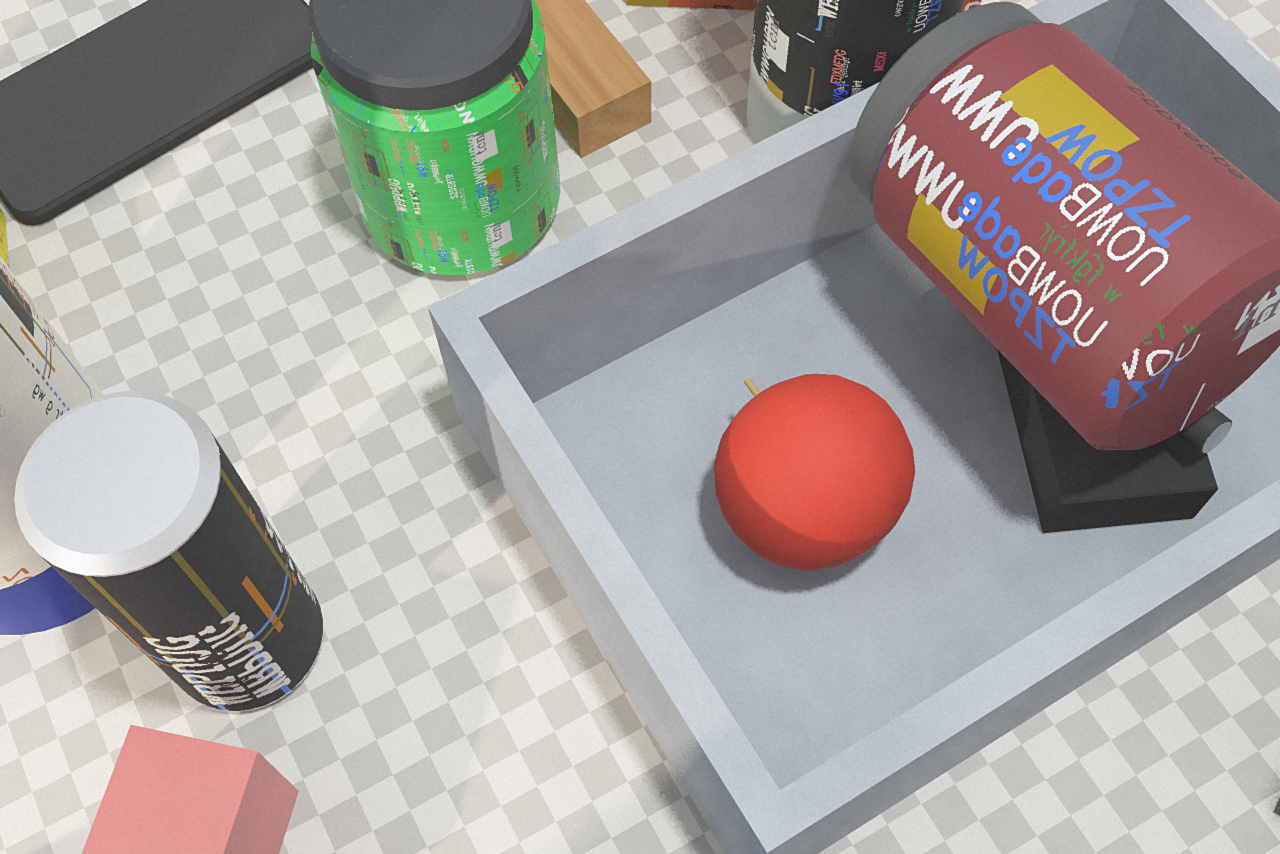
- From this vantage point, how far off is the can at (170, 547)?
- ~14.0in
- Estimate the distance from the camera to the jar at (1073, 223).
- ~15.9in
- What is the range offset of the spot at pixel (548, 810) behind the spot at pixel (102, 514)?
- ~3.8in
